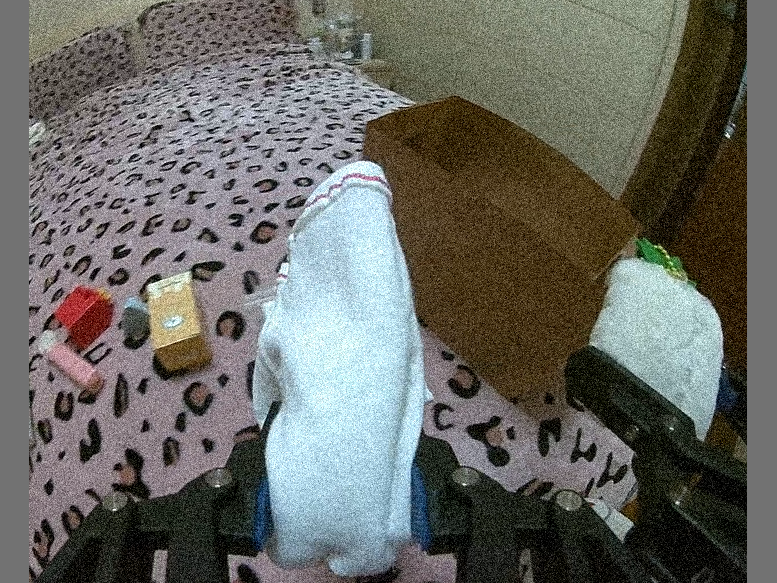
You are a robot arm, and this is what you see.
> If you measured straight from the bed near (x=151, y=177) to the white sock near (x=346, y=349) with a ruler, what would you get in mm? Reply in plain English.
It comes to 590 millimetres.
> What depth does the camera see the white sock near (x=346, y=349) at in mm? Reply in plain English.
85 millimetres from the camera.
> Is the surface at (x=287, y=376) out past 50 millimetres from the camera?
Yes
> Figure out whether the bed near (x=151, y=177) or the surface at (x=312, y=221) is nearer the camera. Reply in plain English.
The surface at (x=312, y=221) sits closer.
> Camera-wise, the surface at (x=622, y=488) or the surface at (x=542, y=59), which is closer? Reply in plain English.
That would be the surface at (x=622, y=488).
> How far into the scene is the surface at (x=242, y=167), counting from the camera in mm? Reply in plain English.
I'd say 498 millimetres.
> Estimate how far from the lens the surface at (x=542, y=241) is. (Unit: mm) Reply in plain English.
The camera is 205 millimetres from the surface at (x=542, y=241).
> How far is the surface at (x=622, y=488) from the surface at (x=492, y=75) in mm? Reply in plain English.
My estimate is 1342 millimetres.
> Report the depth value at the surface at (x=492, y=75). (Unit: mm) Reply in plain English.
Its depth is about 1128 millimetres.
